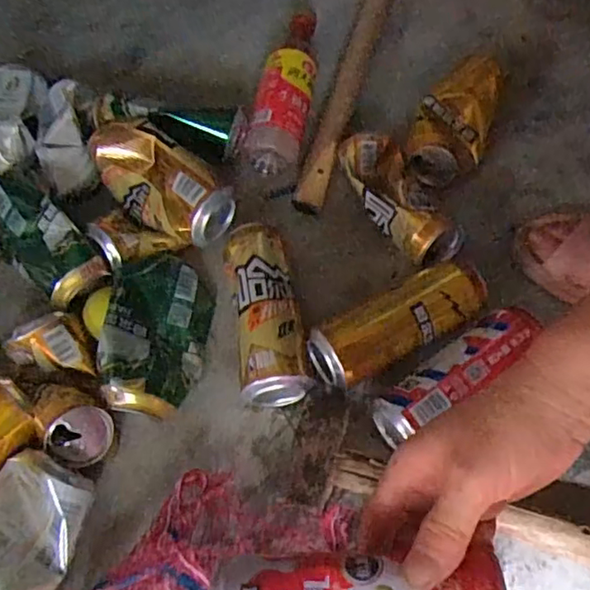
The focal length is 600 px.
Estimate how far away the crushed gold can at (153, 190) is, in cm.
59.0
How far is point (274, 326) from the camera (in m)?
0.523
